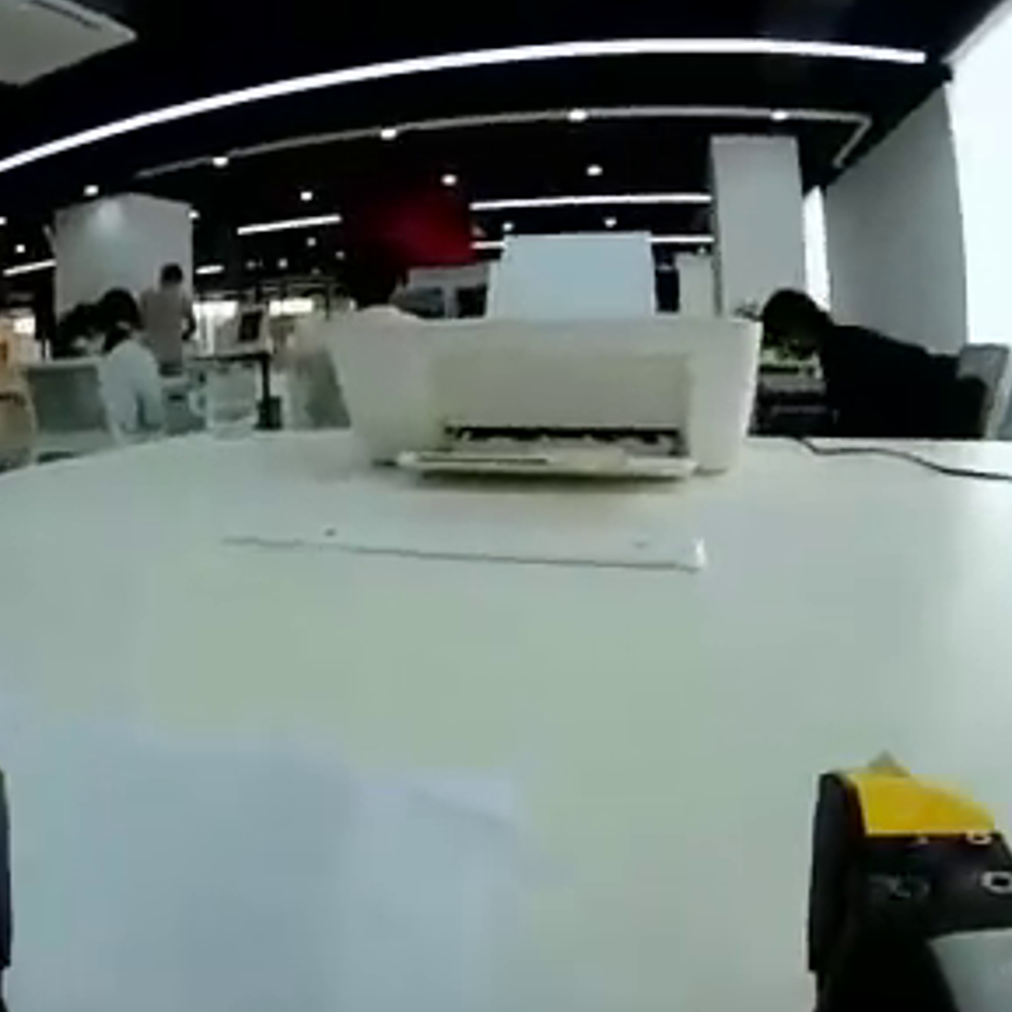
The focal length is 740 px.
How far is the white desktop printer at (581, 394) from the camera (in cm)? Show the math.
Real span ≈ 40.3 cm
Endpoints: (344, 392), (750, 397)
Span in the image = √((750 − 344)² + (397 − 392)²) = 406 px
Distance = focal length × real span / span in the image = 740 × 40.3 / 406 = 73.5 cm
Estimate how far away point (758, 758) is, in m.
0.19
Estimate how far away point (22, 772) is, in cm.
19.0
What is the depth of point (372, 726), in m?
0.23
